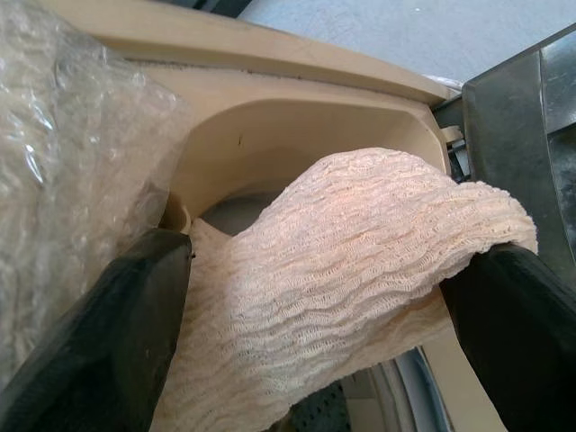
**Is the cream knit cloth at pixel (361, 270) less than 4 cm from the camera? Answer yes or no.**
no

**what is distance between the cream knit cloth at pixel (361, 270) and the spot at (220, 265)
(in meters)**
~0.039 m

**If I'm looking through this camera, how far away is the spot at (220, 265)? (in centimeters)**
~10.0 cm

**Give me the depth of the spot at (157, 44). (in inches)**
~4.4 in

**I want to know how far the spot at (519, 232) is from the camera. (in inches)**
~3.1 in

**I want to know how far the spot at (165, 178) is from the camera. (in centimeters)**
~10.3 cm

